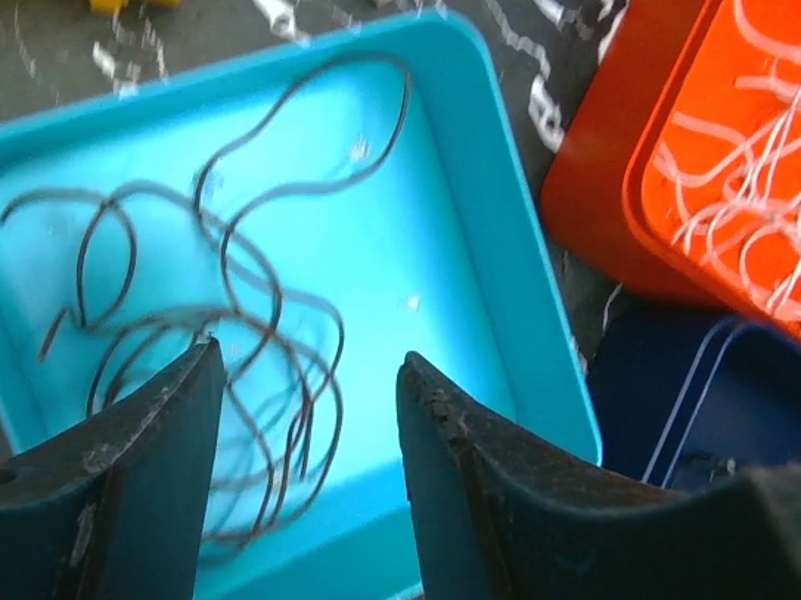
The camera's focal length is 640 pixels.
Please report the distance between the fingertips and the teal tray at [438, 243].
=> 13.8 centimeters
